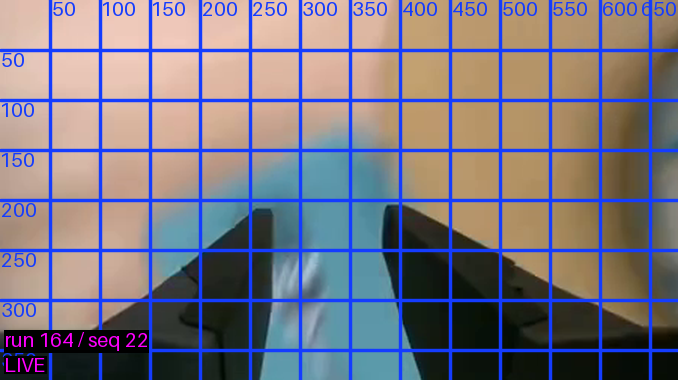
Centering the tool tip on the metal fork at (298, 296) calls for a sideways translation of 0.5 cm to the left.
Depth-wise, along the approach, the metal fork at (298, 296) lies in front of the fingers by 10.2 cm.
